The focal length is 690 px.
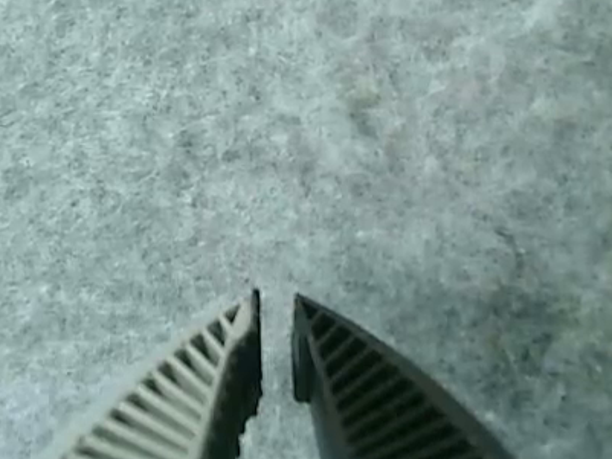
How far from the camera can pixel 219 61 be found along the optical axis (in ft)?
0.525

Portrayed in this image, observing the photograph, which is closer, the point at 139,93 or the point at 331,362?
the point at 331,362

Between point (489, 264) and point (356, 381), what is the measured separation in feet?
0.149

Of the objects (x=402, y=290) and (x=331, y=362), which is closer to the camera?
(x=331, y=362)

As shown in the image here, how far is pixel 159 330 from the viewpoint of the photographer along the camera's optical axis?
0.492 feet

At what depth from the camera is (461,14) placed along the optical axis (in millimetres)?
152

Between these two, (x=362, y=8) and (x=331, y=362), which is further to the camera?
(x=362, y=8)

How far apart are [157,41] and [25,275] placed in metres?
0.061

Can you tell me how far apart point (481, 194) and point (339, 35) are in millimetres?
49

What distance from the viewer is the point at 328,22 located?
15.7 cm

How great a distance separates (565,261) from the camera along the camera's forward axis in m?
0.139

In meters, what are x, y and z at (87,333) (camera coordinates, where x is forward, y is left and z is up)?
(0.152, 0.047, -0.022)

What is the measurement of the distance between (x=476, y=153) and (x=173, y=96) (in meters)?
0.070

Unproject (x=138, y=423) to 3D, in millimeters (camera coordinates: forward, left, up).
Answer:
(94, 23, -26)

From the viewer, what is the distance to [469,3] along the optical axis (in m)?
0.153

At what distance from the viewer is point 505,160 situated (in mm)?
144

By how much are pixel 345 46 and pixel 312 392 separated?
7.9cm

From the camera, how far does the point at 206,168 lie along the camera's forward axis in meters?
0.155

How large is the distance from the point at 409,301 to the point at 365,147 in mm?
35

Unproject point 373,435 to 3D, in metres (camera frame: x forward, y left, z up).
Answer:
(0.100, -0.010, -0.030)

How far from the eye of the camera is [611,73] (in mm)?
145
